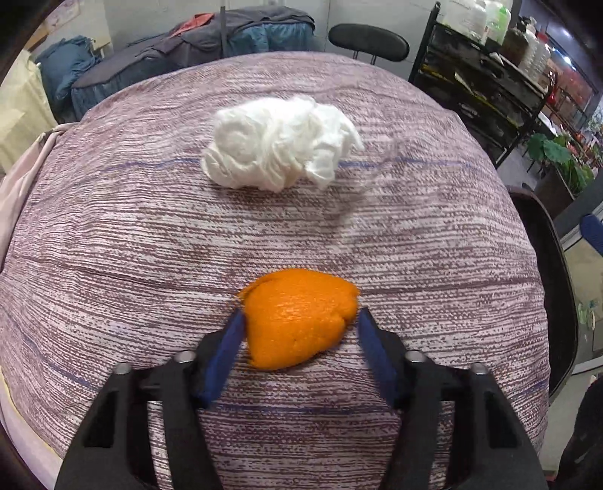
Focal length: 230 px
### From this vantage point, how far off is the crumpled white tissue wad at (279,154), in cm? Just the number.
10.1

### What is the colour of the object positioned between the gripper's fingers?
Bright orange

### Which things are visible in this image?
Gripper fingers, orange object, crumpled white wad, striped fabric, black seat, dark shelf rack, bottles, green plant

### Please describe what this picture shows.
A two-fingered gripper is positioned around an orange object on a striped fabric surface, with a crumpled white wad lying beyond it and a cluttered room in the background.

